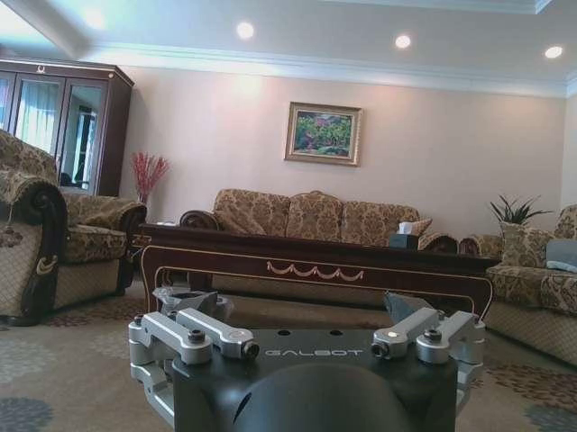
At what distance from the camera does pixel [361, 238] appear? The distance between the lens and pixel [361, 238] is 3394 millimetres.
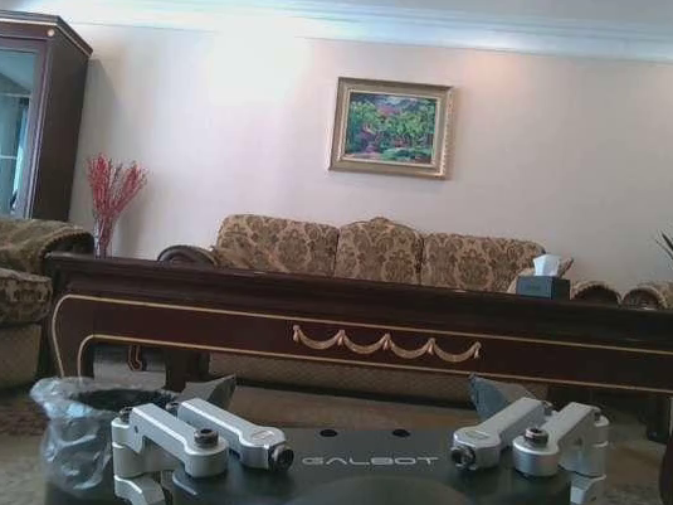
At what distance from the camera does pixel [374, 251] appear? The distance between the lens and pixel [374, 251] is 3051 millimetres.
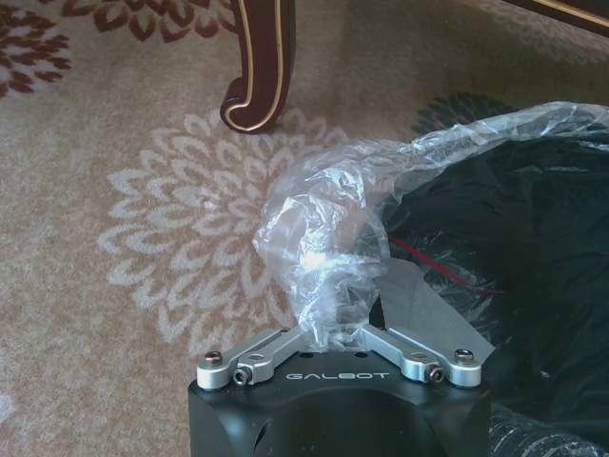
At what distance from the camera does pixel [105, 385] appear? The distance between the lens and pixel [105, 385] is 411 millimetres.
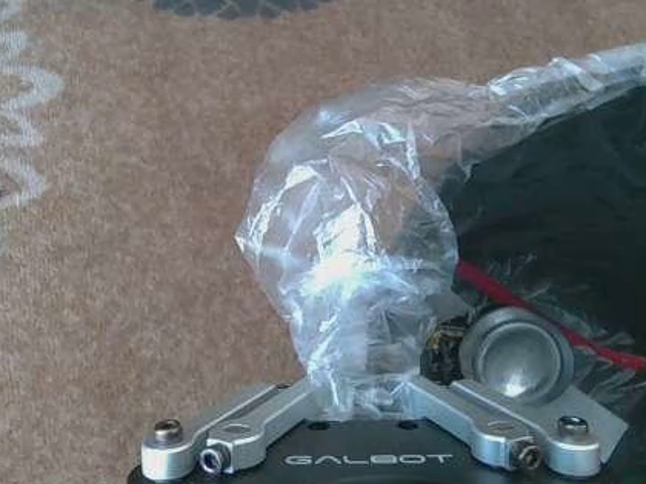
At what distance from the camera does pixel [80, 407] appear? The distance between the lens and pixel [80, 407] is 402 millimetres.
